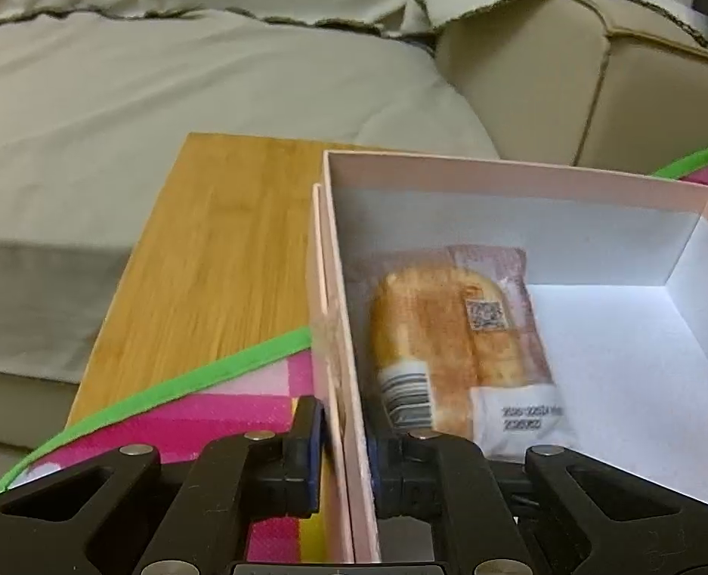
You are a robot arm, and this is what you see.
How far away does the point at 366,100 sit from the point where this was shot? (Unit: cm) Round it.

It's 60 cm away.

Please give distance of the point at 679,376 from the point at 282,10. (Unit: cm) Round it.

Roughly 83 cm in a straight line.

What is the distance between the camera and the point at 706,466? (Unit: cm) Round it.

I'd estimate 18 cm.

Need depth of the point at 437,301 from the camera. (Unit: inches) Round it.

Somewhere near 8 in.

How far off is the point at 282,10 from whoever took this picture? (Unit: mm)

About 833 mm from the camera.

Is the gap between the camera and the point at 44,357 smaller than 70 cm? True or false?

True

